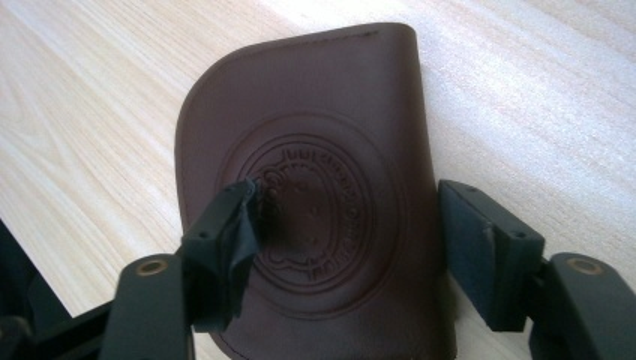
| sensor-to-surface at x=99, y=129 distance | 172 millimeters. |
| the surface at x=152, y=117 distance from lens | 160 millimeters. |
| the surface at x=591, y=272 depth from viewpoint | 62 millimeters. |
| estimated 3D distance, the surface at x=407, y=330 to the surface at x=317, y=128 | 73 millimeters. |
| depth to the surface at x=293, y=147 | 115 millimeters. |
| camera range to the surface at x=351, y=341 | 110 millimeters. |
